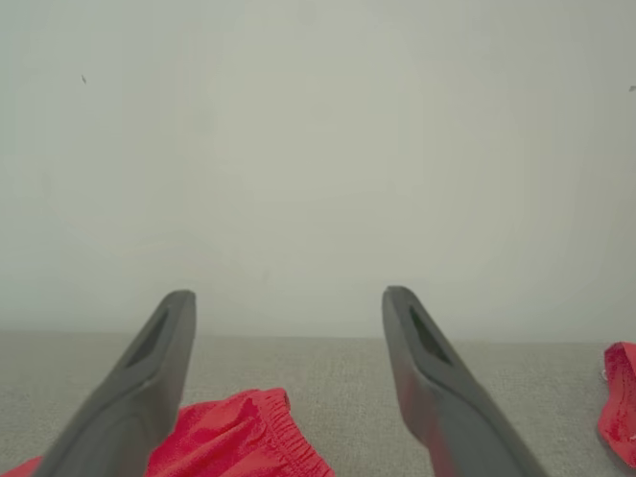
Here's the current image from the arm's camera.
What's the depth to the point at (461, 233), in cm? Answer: 54.6 cm.
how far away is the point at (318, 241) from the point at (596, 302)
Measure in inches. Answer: 13.0 in.
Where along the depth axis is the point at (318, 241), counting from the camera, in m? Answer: 0.574 m.
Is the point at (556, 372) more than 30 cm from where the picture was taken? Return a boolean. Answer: True
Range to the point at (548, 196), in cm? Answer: 52.3 cm.
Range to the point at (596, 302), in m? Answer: 0.545 m.
